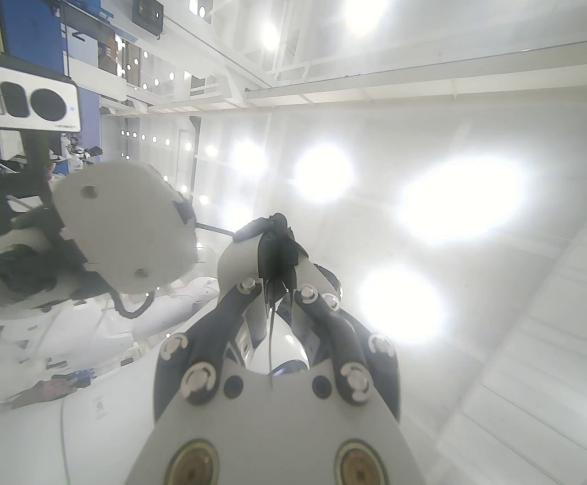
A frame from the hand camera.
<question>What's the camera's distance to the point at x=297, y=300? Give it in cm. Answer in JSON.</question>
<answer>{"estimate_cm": 9.6}</answer>
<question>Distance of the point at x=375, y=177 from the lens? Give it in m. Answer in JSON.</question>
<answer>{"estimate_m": 2.320}</answer>
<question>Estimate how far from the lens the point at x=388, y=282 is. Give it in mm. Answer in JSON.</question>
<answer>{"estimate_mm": 2237}</answer>
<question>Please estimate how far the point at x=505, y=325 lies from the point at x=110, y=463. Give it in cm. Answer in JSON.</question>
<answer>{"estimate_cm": 256.9}</answer>
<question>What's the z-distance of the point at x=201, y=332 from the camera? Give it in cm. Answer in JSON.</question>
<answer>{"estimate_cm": 7.9}</answer>
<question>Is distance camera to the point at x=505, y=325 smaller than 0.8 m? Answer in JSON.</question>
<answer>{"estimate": false}</answer>
